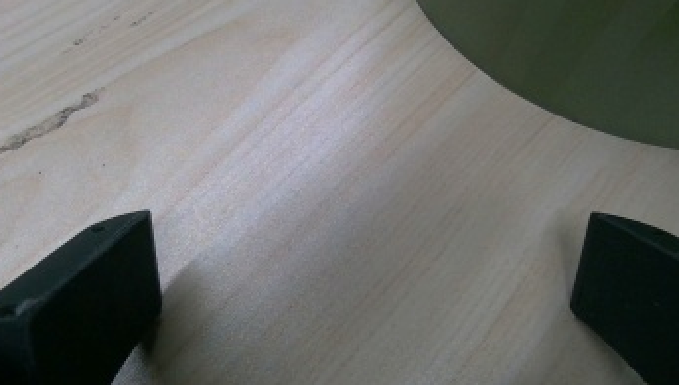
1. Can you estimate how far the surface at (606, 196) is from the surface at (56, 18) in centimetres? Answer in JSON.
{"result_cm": 17.2}
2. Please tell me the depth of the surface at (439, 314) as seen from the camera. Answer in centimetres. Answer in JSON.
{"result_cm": 9.6}
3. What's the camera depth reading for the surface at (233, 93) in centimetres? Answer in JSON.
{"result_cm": 12.3}
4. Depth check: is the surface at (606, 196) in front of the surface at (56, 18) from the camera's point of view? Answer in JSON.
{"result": true}
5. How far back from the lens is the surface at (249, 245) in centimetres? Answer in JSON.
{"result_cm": 10.2}
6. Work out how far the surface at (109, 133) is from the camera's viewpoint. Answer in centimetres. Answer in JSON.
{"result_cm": 11.6}
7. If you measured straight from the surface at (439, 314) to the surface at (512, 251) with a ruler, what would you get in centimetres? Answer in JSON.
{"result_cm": 2.4}
